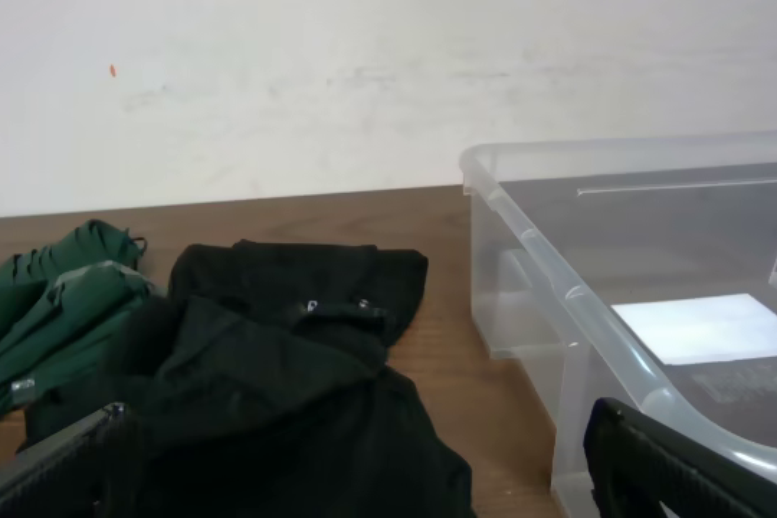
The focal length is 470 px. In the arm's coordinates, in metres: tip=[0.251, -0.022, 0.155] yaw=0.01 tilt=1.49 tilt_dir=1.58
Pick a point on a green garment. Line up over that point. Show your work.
Green garment: pixel (22, 330)
Going straight down, the gripper lands: below the image
Offset right in the image ≈ -0.224 m
Offset up in the image ≈ 0.179 m
Image right, in the arm's axes = (cos(yaw), sin(yaw)) = (cos(0.01), sin(0.01)) = (1.000, 0.010)
Image up, in the arm's axes = (-sin(yaw), cos(yaw)) = (-0.010, 1.000)
Move = offset right · image right + offset up · image up = -0.224 · (1.000, 0.010) + 0.179 · (-0.010, 1.000) = (-0.226, 0.177) m
Target = tip + move = (0.251, -0.022) + (-0.226, 0.177) = (0.025, 0.155) m
Length of the move = √((-0.226)² + 0.177²) = 0.287 m
Already lined up (within 0.02 m)? 0.287 ≥ 0.02, so no
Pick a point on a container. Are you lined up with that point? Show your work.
Container: pixel (648, 229)
Going straight down, the gripper lands: below the image
Offset right in the image ≈ 0.242 m
Offset up in the image ≈ 0.276 m
Image right, in the arm's axes = (cos(yaw), sin(yaw)) = (cos(0.01), sin(0.01)) = (1.000, 0.010)
Image up, in the arm's axes = (-sin(yaw), cos(yaw)) = (-0.010, 1.000)
Move = offset right · image right + offset up · image up = 0.242 · (1.000, 0.010) + 0.276 · (-0.010, 1.000) = (0.239, 0.278) m
Target = tip + move = (0.251, -0.022) + (0.239, 0.278) = (0.490, 0.256) m
Length of the move = √(0.239² + 0.278²) = 0.367 m
Lined up (within 0.02 m)? 0.367 ≥ 0.02, so no
